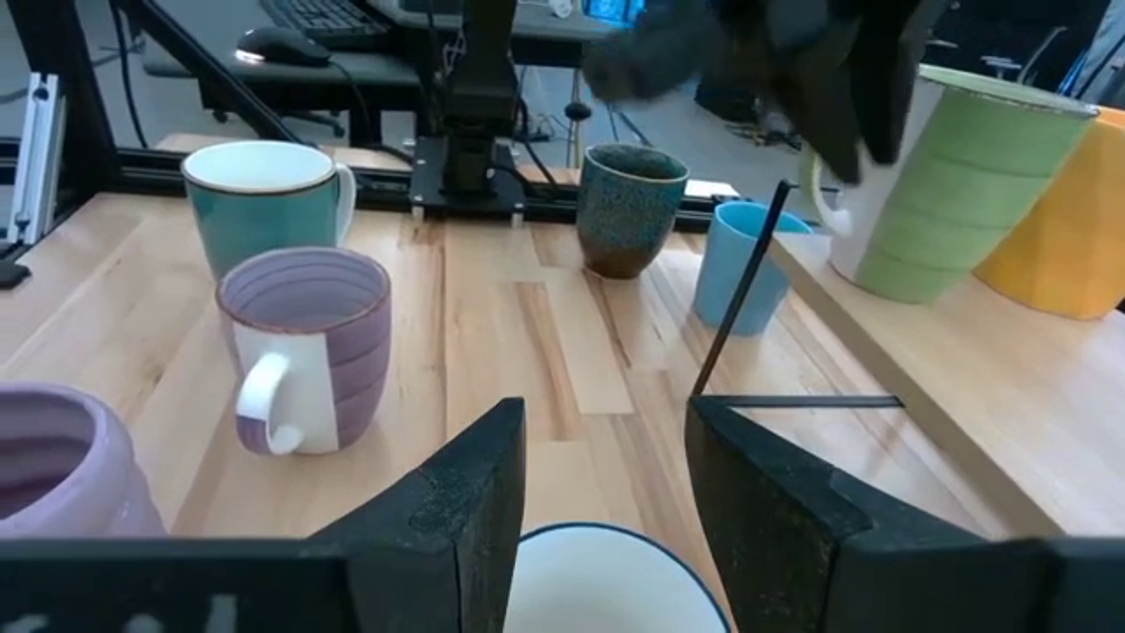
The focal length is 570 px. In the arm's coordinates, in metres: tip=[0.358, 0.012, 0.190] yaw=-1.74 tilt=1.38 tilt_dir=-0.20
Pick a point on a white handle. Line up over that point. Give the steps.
White handle: pixel (271, 368)
Going straight down, the gripper lands: below the image
Offset right in the image: about -0.133 m
Offset up in the image: about 0.136 m
Image right, in the arm's axes = (cos(yaw), sin(yaw)) = (cos(-1.74), sin(-1.74)) = (-0.168, -0.986)
Image up, in the arm's axes = (-sin(yaw), cos(yaw)) = (0.986, -0.168)
Move = offset right * image right + offset up * image up = -0.133 * (-0.168, -0.986) + 0.136 * (0.986, -0.168) = (0.156, 0.108) m
Goal = tip + move = (0.358, 0.012) + (0.156, 0.108) = (0.514, 0.120) m
Length of the move = sqrt(0.156^2 + 0.108^2) = 0.190 m
Lined up to begin with (within 0.02 m)? 0.190 >= 0.02, so no
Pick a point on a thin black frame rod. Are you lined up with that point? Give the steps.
Thin black frame rod: pixel (783, 190)
Going straight down, the gripper lands: below the image
Offset right in the image: about 0.126 m
Offset up in the image: about 0.244 m
Image right, in the arm's axes = (cos(yaw), sin(yaw)) = (cos(-1.74), sin(-1.74)) = (-0.168, -0.986)
Image up, in the arm's axes = (-sin(yaw), cos(yaw)) = (0.986, -0.168)
Move = offset right * image right + offset up * image up = 0.126 * (-0.168, -0.986) + 0.244 * (0.986, -0.168) = (0.219, -0.165) m
Goal = tip + move = (0.358, 0.012) + (0.219, -0.165) = (0.577, -0.153) m
Length of the move = sqrt(0.219^2 + (-0.165)^2) = 0.274 m
Lined up (within 0.02 m)? 0.274 >= 0.02, so no
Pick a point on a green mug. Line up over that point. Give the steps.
Green mug: pixel (271, 190)
Going straight down, the gripper lands: below the image
Offset right in the image: about -0.181 m
Offset up in the image: about 0.260 m
Image right, in the arm's axes = (cos(yaw), sin(yaw)) = (cos(-1.74), sin(-1.74)) = (-0.168, -0.986)
Image up, in the arm's axes = (-sin(yaw), cos(yaw)) = (0.986, -0.168)
Move = offset right * image right + offset up * image up = -0.181 * (-0.168, -0.986) + 0.260 * (0.986, -0.168) = (0.287, 0.135) m
Goal = tip + move = (0.358, 0.012) + (0.287, 0.135) = (0.645, 0.147) m
Length of the move = sqrt(0.287^2 + 0.135^2) = 0.317 m
Lined up to begin with (within 0.02 m)? 0.317 >= 0.02, so no
